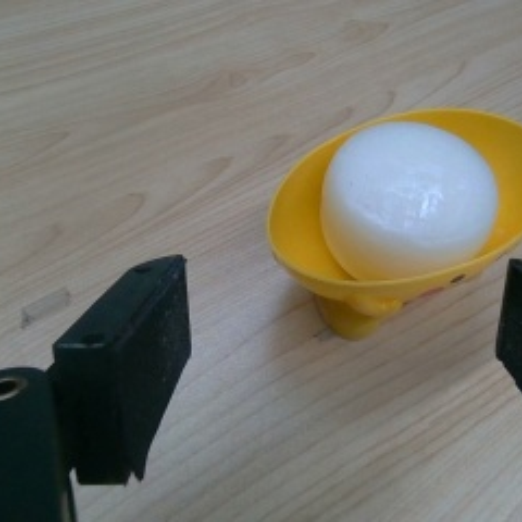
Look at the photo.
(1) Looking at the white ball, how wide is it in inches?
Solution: 2.5 inches.
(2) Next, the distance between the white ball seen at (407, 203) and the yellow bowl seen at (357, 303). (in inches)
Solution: 1.5 inches.
